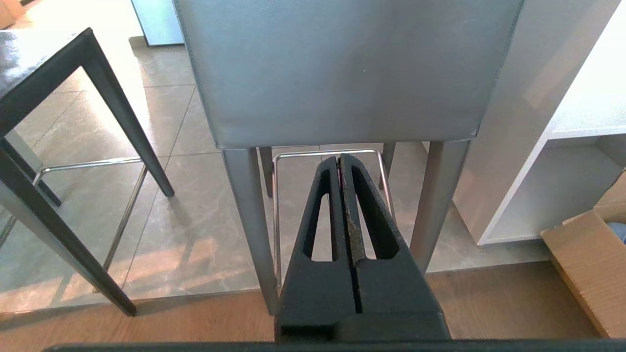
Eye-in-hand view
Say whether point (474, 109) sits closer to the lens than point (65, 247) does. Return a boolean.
true
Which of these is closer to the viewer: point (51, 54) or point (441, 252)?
point (51, 54)
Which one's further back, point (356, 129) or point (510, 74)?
point (510, 74)
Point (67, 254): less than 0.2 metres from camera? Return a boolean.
false
